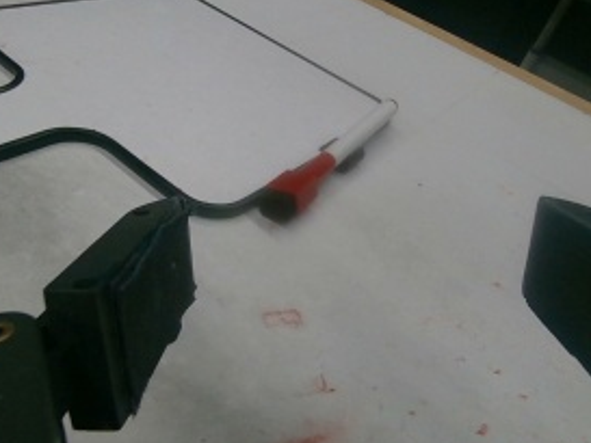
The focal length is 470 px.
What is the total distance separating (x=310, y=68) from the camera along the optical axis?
1.016 ft

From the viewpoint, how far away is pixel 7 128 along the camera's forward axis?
200 mm

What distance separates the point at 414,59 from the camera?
0.376 metres

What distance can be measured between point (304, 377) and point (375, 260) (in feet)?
0.212

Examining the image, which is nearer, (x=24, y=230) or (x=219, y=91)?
(x=24, y=230)

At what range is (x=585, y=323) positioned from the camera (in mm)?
79

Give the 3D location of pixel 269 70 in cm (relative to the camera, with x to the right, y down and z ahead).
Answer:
(-1.6, -9.5, 29.3)

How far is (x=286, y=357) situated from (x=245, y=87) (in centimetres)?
17.0

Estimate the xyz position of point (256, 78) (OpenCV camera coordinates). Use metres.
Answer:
(-0.023, -0.086, 0.281)

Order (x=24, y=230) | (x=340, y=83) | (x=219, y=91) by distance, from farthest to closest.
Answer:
(x=340, y=83) → (x=219, y=91) → (x=24, y=230)

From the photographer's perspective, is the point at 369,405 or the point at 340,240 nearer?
the point at 369,405

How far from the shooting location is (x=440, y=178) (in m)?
0.256

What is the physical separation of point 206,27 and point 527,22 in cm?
156.0

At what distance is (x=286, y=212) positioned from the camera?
0.206 meters

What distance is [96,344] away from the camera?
67 mm

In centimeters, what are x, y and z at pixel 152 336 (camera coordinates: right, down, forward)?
(-2.4, 1.9, 8.1)

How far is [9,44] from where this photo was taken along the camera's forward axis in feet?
0.814

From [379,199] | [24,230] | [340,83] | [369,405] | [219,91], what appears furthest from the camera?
[340,83]

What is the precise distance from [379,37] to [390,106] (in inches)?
5.97

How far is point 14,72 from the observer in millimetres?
233

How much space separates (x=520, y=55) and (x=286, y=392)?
174.1cm

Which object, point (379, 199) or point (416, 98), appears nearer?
point (379, 199)

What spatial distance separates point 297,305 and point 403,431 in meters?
0.054
